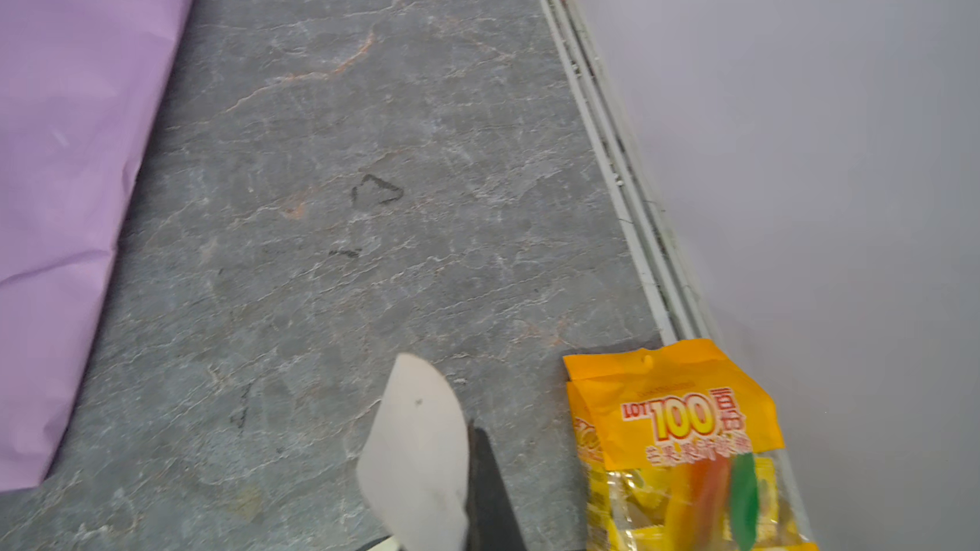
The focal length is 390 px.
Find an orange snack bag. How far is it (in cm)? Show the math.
Position in the image: (695, 507)
Edge pixels: (589, 486), (788, 461)
Size in the image = √((788 - 589)² + (486 - 461)²) = 201 px
Physical size ≈ 13.1 cm
Depth = focal length · physical size / size in the image = 390 · 13.1 / 201 = 25.4 cm
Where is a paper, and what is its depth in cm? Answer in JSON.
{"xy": [38, 48], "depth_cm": 33.7}
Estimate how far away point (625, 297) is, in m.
0.363
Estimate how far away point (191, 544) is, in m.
0.262
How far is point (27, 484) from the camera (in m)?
0.254
